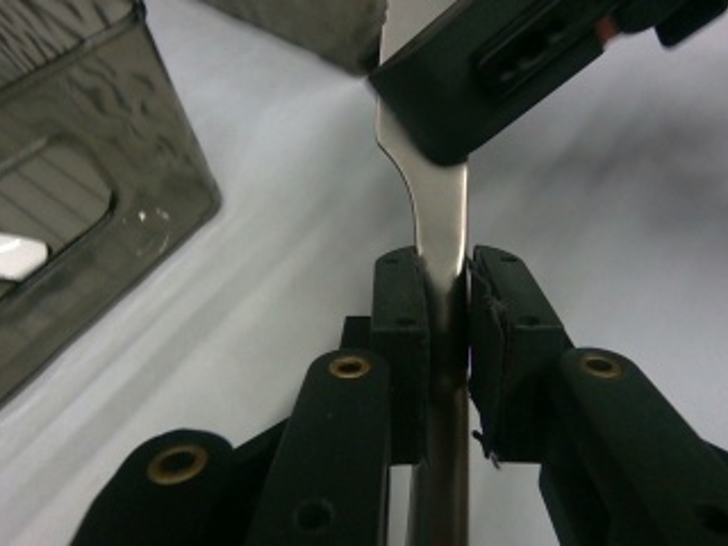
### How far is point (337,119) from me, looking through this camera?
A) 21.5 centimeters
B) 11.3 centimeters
A

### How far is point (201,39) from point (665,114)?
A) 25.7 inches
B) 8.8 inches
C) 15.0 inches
B

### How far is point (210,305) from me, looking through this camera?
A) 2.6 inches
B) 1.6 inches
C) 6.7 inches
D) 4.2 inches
C

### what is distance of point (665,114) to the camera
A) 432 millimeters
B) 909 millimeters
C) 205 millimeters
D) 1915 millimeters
C

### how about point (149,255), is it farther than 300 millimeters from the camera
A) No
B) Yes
A

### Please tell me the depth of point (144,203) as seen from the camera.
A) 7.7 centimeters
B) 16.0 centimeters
B

